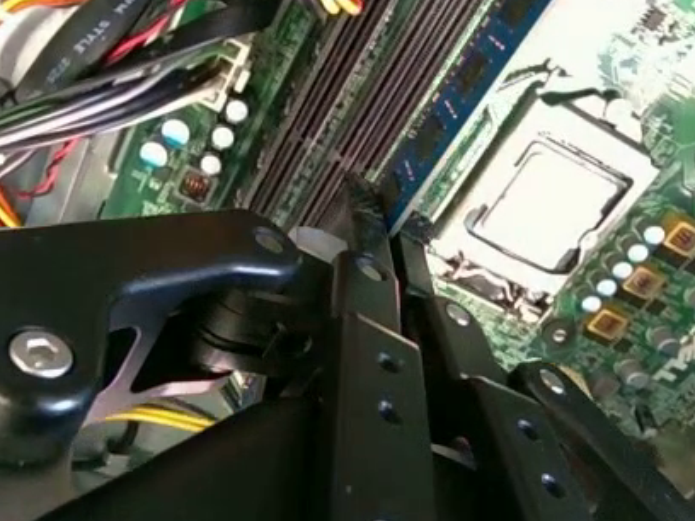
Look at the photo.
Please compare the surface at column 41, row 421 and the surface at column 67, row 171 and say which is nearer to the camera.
surface at column 41, row 421

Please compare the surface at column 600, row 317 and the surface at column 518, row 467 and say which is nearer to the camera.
surface at column 518, row 467

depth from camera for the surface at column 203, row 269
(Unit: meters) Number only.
0.098

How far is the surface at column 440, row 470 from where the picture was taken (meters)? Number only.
0.089

